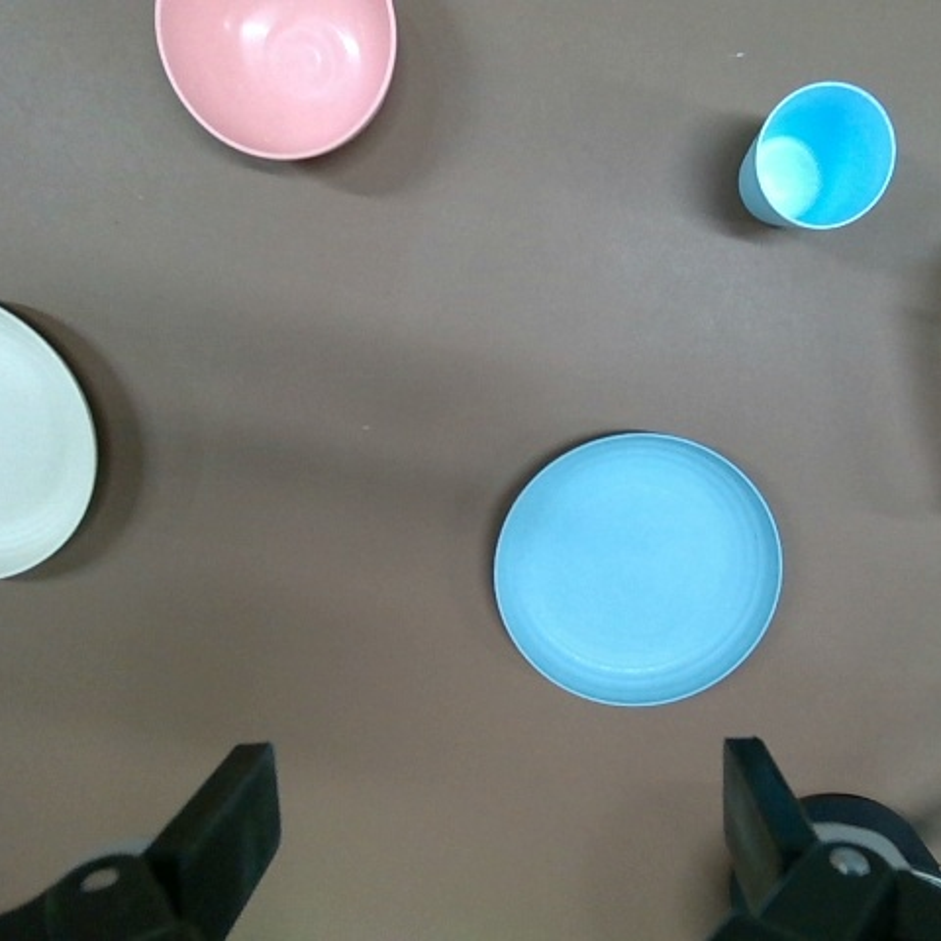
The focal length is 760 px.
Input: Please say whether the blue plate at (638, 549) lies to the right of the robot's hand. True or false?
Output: true
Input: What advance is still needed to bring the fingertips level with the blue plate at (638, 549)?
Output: 0.371 meters
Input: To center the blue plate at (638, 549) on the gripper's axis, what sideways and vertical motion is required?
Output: right: 0.074 meters / down: 0.037 meters
